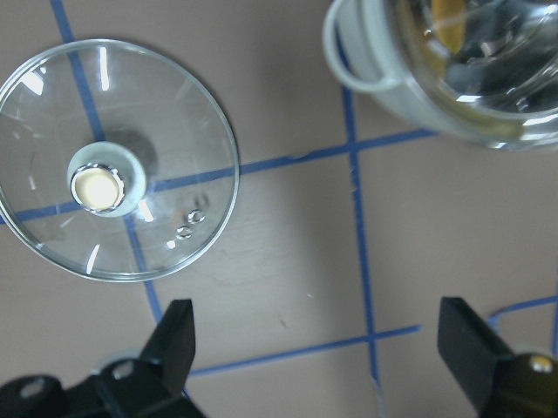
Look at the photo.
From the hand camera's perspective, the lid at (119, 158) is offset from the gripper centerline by 4 cm up.
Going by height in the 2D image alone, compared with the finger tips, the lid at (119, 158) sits higher.
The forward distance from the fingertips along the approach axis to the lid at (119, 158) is 20 cm.
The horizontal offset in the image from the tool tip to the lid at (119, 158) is 16 cm to the left.
